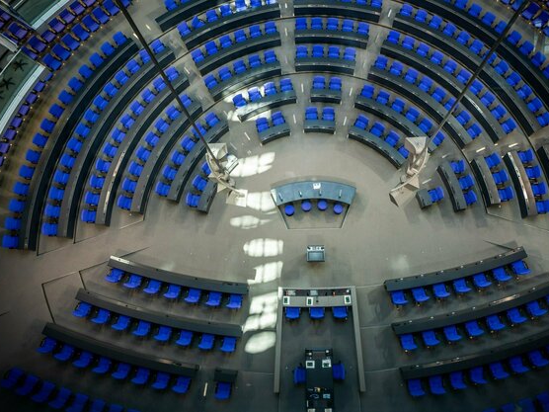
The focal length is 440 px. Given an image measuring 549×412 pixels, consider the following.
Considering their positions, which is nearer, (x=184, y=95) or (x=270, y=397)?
(x=270, y=397)

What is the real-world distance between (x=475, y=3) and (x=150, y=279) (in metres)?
19.5

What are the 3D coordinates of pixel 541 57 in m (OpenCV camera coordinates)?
(12.10, -6.71, 18.98)

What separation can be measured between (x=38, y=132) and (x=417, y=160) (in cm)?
1721

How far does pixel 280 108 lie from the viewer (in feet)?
69.0

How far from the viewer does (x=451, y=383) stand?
1695cm

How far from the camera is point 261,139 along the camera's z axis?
805 inches

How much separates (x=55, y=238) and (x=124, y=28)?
33.9ft

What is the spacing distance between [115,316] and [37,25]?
40.9 ft

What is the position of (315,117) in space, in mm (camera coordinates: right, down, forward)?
(1947, -4171, 20353)

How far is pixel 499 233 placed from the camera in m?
18.7

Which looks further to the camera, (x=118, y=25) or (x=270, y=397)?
(x=118, y=25)

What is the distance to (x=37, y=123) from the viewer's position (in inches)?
820

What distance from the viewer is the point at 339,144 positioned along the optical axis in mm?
20466

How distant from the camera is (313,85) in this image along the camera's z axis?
20577mm

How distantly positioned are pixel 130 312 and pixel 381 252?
11.0 meters

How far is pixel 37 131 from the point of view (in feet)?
68.3

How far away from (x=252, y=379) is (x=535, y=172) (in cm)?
1512

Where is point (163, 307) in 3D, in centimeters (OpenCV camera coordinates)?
(-481, 444, 1936)

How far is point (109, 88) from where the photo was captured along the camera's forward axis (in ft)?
68.3
